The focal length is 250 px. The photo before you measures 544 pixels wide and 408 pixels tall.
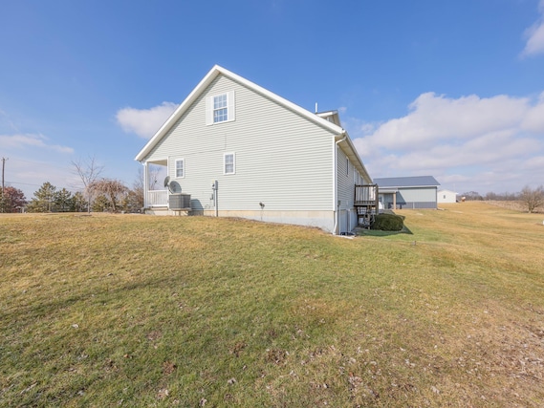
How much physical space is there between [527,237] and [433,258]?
13059 mm

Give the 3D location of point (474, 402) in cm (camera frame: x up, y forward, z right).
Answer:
(-199, 245, 203)

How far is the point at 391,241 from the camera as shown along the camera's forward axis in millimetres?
10766

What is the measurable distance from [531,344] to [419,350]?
5.96ft

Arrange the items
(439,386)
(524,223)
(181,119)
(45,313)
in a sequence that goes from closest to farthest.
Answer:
(439,386)
(45,313)
(181,119)
(524,223)

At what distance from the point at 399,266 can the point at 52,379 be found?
23.9 ft

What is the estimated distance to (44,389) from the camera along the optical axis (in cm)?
242

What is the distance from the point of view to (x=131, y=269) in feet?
17.6

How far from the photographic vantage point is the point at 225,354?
120 inches

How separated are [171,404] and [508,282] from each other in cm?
798

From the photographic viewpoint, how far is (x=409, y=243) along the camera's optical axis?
10021 millimetres

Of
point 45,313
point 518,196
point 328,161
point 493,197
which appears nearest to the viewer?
point 45,313

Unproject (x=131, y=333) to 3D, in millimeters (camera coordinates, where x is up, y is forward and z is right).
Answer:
(-1744, 3316, -1887)

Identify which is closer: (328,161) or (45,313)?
(45,313)

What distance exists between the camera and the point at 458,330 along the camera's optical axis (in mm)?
3868

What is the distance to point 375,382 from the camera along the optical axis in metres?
2.69

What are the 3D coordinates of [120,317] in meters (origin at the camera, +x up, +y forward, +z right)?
(-1.69, 3.67, -2.24)

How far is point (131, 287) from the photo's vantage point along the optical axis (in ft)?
15.1

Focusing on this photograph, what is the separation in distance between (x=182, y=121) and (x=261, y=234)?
9.17 m

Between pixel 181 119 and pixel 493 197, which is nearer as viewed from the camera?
pixel 181 119

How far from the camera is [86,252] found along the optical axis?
604 cm

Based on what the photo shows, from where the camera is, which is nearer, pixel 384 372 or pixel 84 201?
pixel 384 372

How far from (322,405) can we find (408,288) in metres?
4.03
